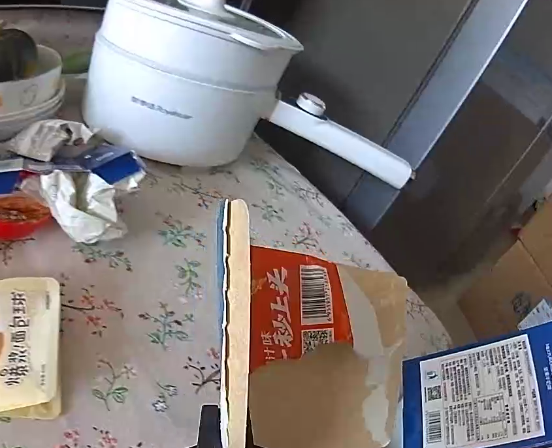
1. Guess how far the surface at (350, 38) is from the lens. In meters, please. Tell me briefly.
Close to 0.662 m.
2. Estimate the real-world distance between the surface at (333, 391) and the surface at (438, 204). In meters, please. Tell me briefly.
roughly 0.634 m
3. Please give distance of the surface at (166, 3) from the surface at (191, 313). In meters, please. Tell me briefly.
Looks like 0.353 m.
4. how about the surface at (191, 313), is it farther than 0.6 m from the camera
no
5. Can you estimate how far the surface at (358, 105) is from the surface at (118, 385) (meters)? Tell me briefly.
About 0.588 m apart.
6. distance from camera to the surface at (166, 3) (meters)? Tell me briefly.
0.406 m, roughly.
